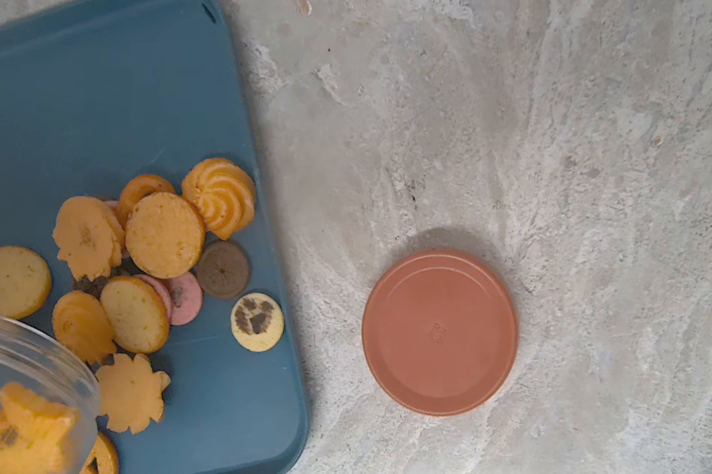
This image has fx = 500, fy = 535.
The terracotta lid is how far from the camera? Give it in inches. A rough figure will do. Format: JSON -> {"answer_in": 10}
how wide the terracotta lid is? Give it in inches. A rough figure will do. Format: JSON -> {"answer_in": 3}
